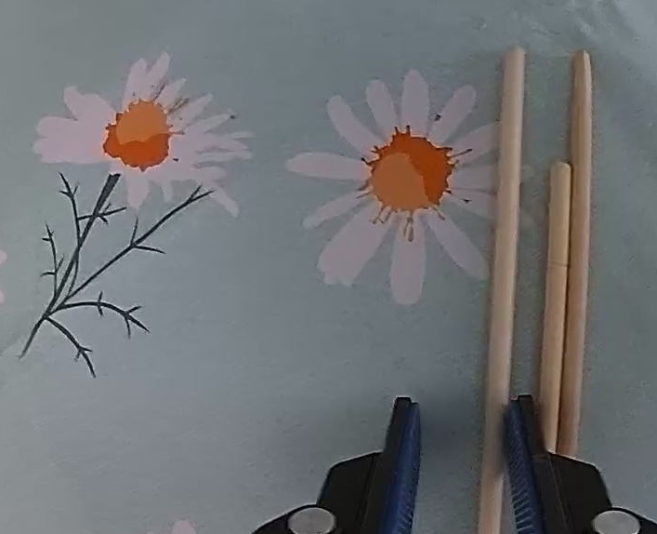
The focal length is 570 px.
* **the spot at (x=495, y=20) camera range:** 0.134 m
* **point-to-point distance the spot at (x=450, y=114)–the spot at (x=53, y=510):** 0.154 m
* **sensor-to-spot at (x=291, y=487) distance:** 0.131 m
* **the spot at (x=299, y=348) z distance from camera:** 0.134 m
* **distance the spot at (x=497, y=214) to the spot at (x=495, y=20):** 0.052 m
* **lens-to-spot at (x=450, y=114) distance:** 0.133 m
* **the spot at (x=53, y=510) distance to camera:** 0.144 m
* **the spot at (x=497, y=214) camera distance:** 0.128 m
